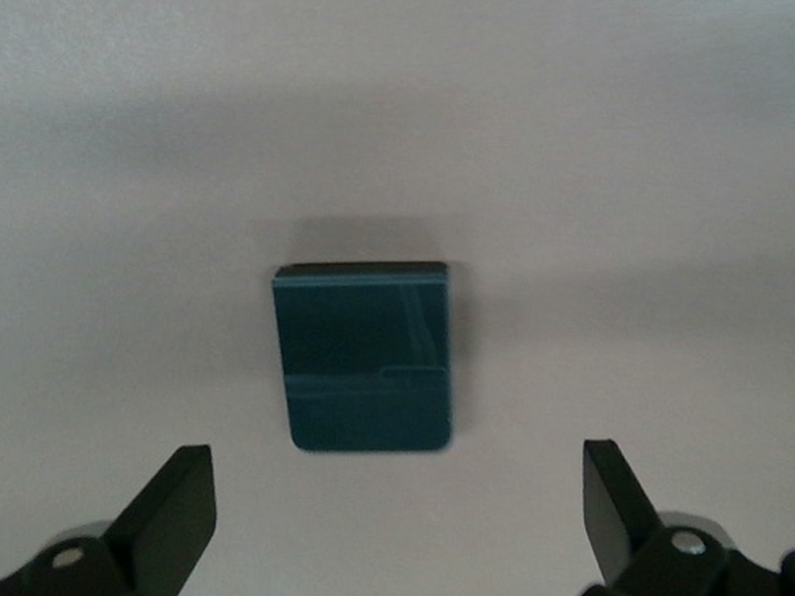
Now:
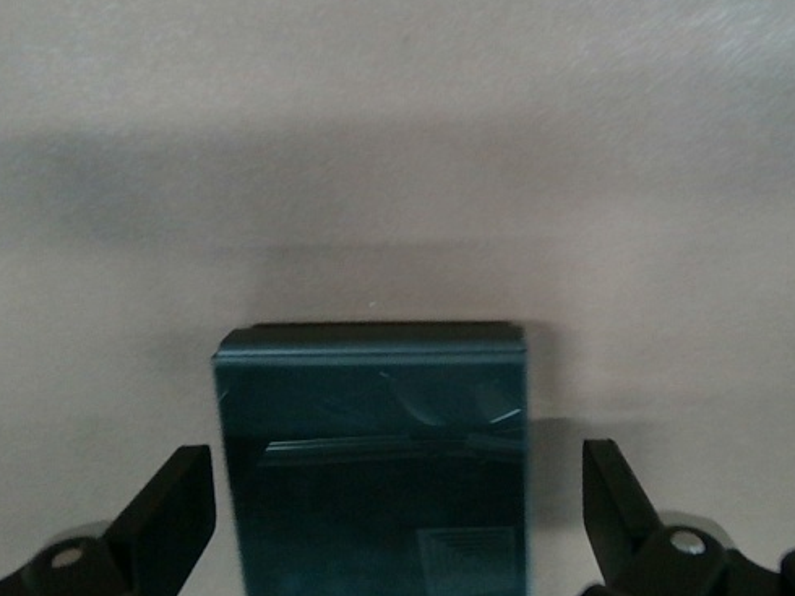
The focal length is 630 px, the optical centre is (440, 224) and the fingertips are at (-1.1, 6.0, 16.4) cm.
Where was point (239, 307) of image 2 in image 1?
[281, 252]
